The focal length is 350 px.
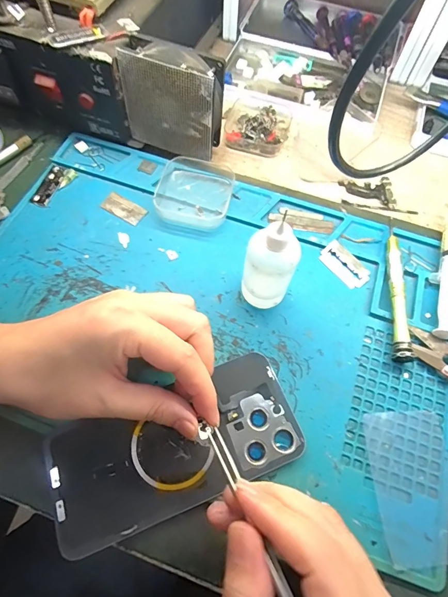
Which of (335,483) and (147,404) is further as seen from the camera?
(335,483)

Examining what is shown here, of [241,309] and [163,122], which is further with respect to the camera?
[163,122]

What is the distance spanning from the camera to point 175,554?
207 mm

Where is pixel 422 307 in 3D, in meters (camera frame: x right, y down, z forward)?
(0.157, 0.007, 0.277)

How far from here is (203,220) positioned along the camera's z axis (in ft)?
0.997

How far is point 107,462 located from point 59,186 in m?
0.239

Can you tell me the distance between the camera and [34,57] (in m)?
0.276

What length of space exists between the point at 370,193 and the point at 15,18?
32.8 centimetres

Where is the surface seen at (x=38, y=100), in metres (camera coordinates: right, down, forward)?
(-0.166, -0.177, 0.314)

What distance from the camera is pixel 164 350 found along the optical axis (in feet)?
0.612

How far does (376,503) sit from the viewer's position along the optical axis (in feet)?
0.716

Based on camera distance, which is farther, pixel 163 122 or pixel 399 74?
pixel 399 74

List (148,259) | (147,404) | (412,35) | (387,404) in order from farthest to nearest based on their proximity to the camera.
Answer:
(412,35), (148,259), (387,404), (147,404)

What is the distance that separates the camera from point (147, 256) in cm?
29.0

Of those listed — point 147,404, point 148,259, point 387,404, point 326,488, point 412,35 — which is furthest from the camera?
point 412,35

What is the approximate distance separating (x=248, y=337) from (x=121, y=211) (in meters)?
0.156

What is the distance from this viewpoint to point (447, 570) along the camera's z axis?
20.5 cm

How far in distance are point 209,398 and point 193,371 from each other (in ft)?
0.063

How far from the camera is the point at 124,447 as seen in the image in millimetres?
226

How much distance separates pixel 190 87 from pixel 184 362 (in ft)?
0.704

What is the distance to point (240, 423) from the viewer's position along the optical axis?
0.764 ft

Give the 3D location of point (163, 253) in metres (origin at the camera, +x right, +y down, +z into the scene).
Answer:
(-0.050, -0.038, 0.292)

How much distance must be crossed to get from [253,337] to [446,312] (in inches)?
5.79
